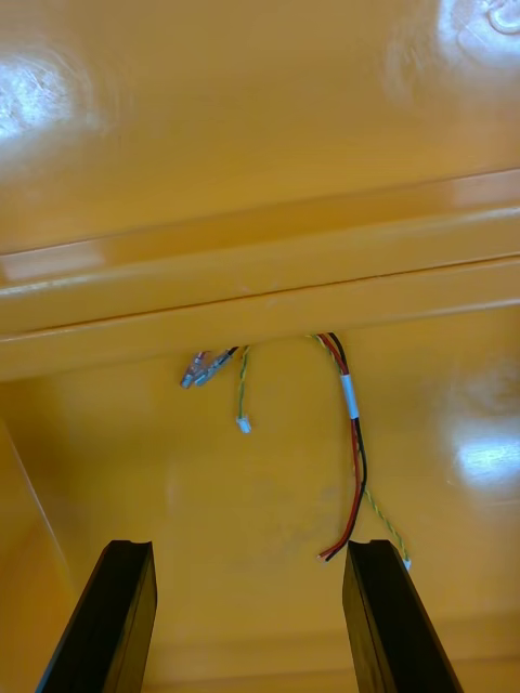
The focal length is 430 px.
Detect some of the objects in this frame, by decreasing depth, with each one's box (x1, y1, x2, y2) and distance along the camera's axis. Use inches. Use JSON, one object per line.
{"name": "clear wire connector", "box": [194, 351, 233, 387], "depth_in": 8.1}
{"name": "clear wire connector", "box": [180, 351, 207, 389], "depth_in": 8.1}
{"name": "yellow-green twisted wire", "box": [238, 335, 412, 568], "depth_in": 8.0}
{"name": "red and black cable", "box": [318, 332, 367, 562], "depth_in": 7.9}

